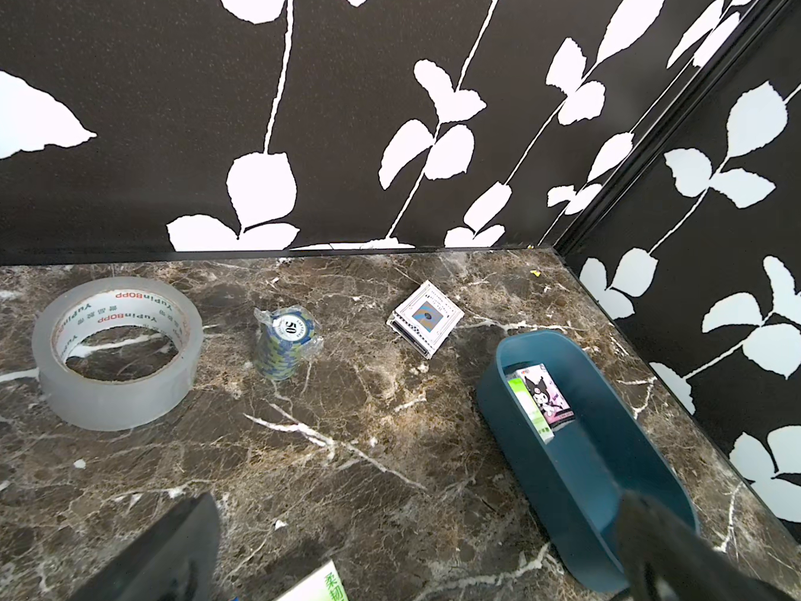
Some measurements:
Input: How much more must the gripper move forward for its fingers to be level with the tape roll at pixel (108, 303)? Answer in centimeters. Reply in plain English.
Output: The fingertips would come level with the tape roll at pixel (108, 303) after a forward move of 20.8 centimeters.
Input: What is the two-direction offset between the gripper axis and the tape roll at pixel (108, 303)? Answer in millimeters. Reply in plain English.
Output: To center the tape roll at pixel (108, 303) on the tool axis, the gripper moves 244 millimeters left and 61 millimeters down.
